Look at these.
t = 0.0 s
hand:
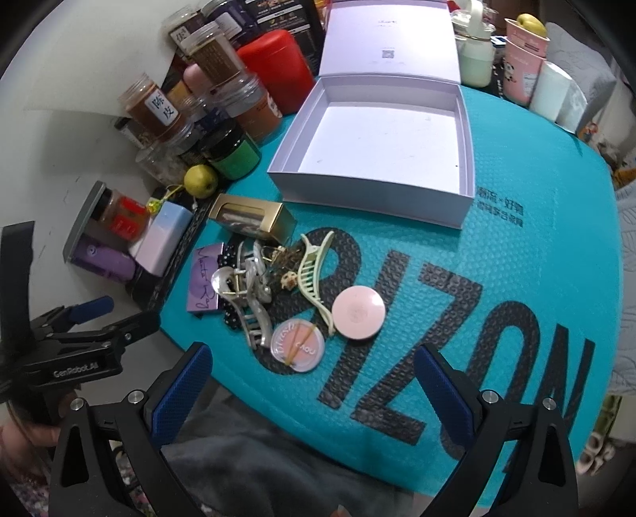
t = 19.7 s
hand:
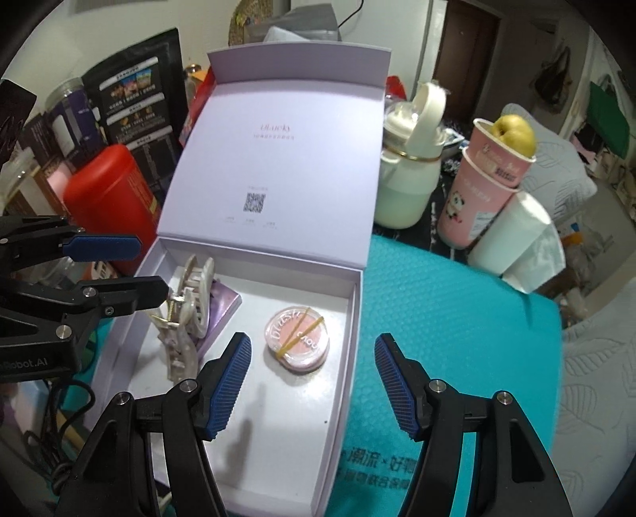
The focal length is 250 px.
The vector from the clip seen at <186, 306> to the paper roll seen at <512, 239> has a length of 357 mm.
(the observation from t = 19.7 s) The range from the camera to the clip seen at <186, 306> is 174 mm.
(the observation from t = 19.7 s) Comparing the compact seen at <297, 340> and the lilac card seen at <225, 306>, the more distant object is the lilac card.
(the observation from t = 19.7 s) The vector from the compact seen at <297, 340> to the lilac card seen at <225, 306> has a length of 85 mm.
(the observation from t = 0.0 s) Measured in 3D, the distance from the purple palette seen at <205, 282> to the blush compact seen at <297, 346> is 144 mm.
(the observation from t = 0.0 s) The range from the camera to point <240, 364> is 255 mm.
